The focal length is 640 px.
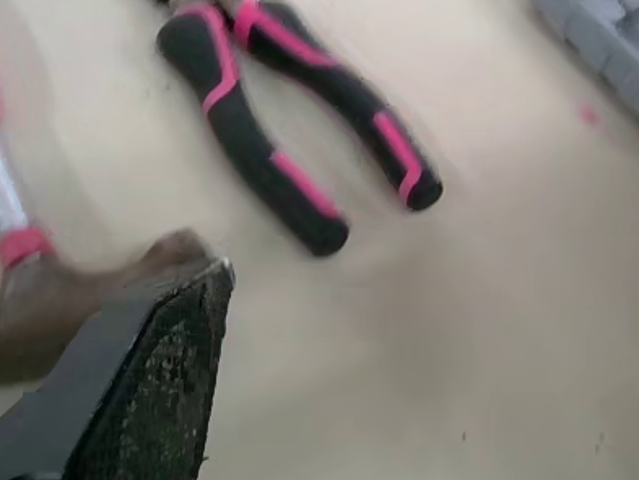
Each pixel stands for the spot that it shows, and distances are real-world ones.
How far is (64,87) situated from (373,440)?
0.447 ft

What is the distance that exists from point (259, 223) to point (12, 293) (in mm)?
63

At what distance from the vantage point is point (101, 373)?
68 mm

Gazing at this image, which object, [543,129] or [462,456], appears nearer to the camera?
[462,456]

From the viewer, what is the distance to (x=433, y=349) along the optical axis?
16.4 centimetres

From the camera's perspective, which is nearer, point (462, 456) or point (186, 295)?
point (186, 295)

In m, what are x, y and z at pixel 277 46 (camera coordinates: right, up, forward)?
(-0.013, 0.063, 0.208)

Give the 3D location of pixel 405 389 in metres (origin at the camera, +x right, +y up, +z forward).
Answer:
(0.021, -0.037, 0.157)

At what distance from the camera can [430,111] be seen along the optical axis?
0.217m

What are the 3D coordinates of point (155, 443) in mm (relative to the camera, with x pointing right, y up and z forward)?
(-18, -23, 75)

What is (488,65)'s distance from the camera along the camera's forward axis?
0.239m

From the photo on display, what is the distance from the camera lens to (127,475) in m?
0.068

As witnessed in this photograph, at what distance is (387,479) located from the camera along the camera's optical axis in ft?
0.473

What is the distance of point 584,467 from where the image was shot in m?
0.151

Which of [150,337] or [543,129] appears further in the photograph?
[543,129]

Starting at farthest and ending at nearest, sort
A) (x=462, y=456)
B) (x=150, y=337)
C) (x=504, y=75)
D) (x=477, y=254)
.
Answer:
(x=504, y=75) > (x=477, y=254) > (x=462, y=456) > (x=150, y=337)

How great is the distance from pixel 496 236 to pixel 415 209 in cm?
2.7

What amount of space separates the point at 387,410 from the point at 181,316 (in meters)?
0.083

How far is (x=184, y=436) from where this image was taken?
0.084m

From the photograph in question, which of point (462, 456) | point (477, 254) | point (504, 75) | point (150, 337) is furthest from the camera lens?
point (504, 75)

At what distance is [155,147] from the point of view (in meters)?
0.190

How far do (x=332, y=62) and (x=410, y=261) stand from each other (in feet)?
0.231

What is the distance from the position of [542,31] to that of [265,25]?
125mm
